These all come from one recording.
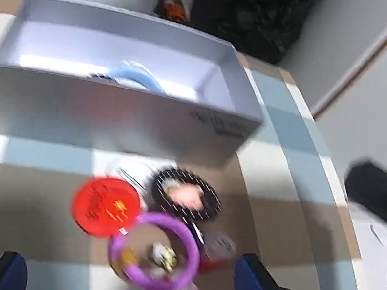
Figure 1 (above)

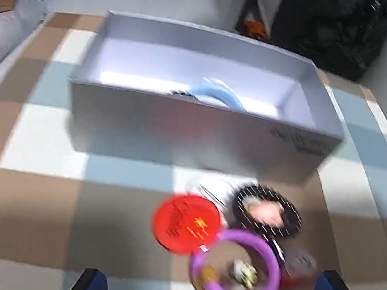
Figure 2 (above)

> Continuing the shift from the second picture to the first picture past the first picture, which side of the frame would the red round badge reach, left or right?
left
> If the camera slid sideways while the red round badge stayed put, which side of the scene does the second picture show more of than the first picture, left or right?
left
